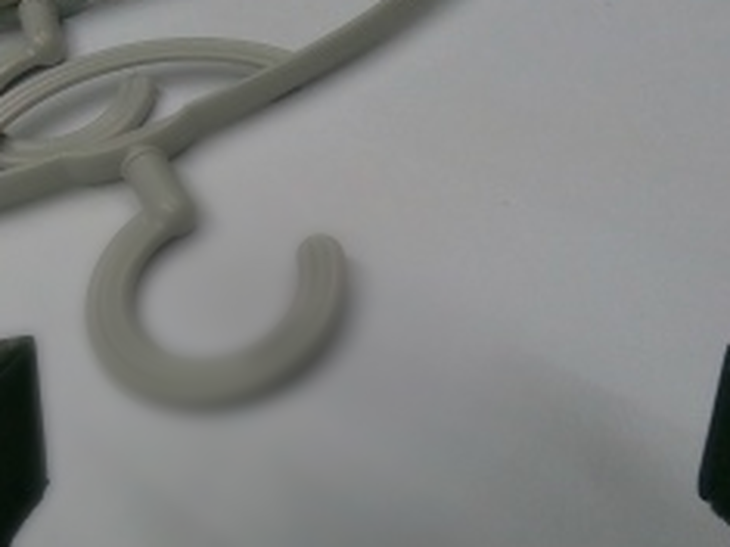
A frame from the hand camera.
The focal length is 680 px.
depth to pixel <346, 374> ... 155 mm.
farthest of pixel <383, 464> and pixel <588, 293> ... Pixel <588, 293>.
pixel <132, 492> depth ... 136 mm.
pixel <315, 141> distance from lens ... 207 mm.
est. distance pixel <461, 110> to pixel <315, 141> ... 47 mm.
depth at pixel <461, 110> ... 217 mm.
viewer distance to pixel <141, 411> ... 148 mm.
